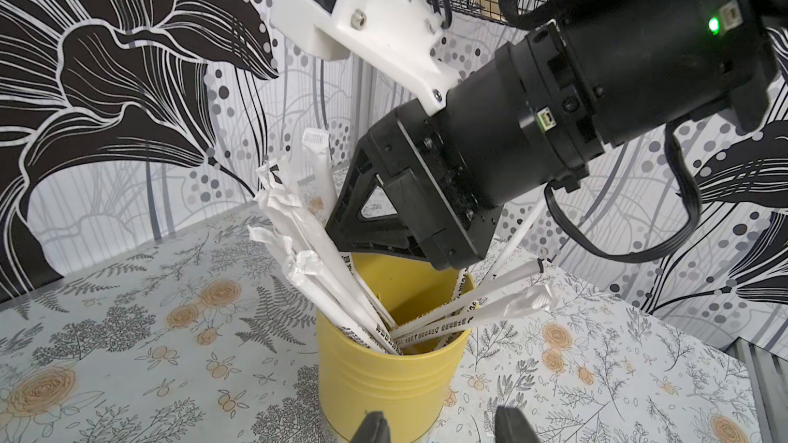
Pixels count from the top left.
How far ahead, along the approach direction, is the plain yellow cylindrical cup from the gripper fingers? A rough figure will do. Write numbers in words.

Ninety-five millimetres

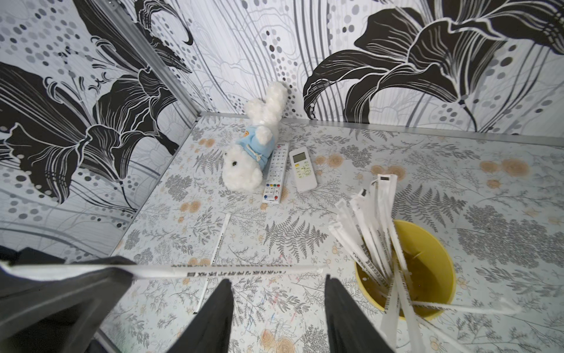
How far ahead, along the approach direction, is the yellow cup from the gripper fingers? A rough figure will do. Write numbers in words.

One hundred thirty-five millimetres

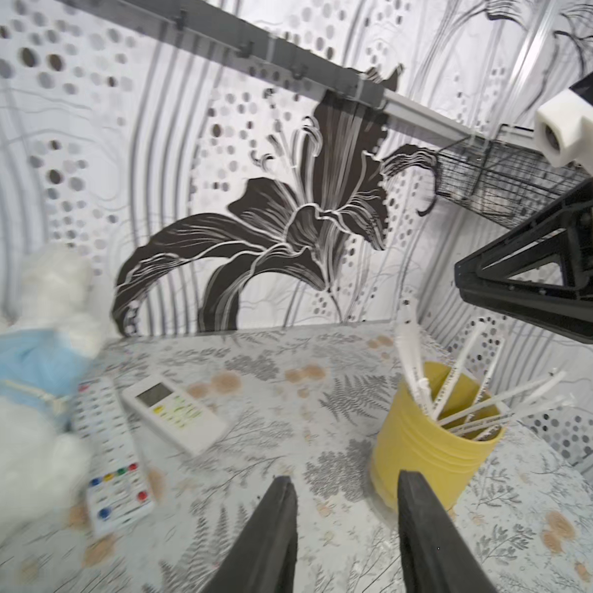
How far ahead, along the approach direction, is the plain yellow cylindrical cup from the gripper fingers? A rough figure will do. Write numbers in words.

One hundred seventy-eight millimetres

